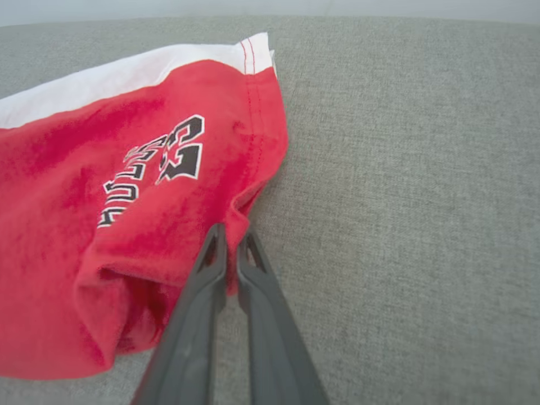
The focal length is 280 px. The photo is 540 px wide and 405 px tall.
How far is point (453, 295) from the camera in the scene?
0.380 ft

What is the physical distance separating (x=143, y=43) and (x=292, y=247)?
0.738ft

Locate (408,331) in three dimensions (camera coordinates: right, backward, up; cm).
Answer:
(5.6, -11.2, -5.2)

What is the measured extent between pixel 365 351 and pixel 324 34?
0.659 ft

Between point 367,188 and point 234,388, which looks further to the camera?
point 367,188

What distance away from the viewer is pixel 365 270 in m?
0.12

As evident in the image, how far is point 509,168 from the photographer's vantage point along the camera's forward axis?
0.14 meters

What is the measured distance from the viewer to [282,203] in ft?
0.47

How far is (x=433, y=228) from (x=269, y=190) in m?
0.08

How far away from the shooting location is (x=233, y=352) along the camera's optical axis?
0.12 m

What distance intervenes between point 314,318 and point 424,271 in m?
0.05

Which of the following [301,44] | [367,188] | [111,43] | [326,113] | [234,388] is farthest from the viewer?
[111,43]

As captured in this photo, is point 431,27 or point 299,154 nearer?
point 299,154

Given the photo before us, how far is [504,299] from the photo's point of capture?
0.11m

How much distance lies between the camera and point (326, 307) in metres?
0.12

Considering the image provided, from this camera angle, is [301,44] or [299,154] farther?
[301,44]

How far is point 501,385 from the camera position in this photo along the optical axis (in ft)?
0.33

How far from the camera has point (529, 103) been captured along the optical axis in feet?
0.50

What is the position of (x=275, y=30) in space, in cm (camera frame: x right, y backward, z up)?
(0.4, -21.6, 12.9)

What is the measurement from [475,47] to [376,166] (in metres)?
0.10

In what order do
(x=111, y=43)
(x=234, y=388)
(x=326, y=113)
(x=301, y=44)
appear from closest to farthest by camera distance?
(x=234, y=388) → (x=326, y=113) → (x=301, y=44) → (x=111, y=43)

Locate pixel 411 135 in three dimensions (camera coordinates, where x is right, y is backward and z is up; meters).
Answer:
(0.073, -0.152, 0.034)

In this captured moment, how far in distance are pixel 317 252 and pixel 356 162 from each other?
5.3 centimetres
